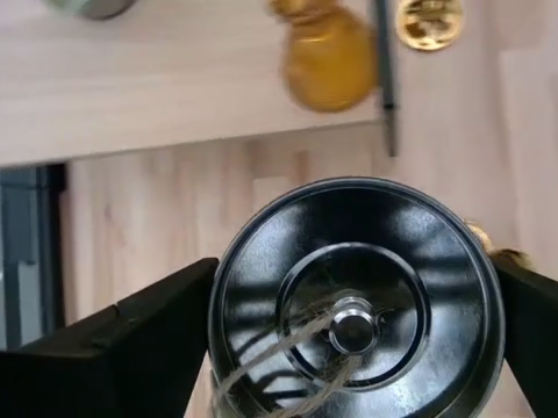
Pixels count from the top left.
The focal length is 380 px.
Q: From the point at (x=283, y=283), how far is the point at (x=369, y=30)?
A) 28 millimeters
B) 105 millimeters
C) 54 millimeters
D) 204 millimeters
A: D)
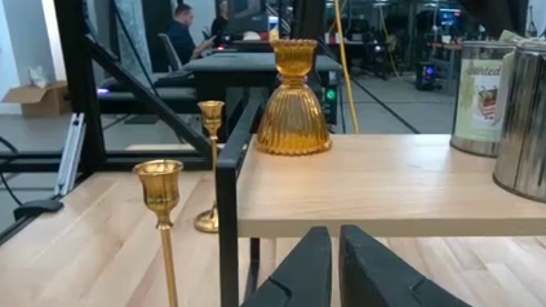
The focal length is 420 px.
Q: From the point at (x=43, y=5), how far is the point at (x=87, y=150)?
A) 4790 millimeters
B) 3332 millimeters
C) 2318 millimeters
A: B)
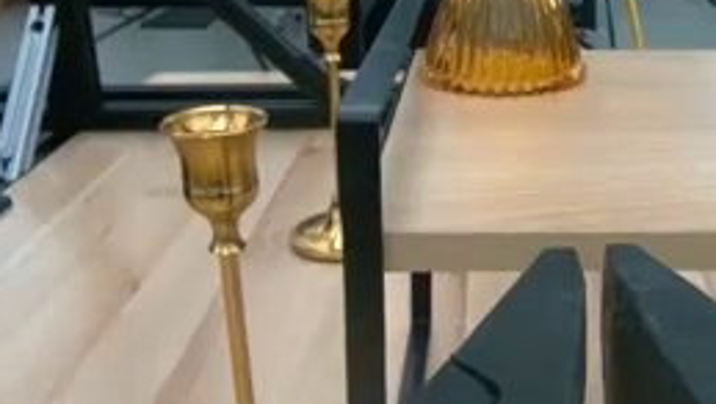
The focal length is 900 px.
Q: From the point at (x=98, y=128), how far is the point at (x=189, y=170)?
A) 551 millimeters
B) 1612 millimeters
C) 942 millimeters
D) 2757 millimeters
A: A)
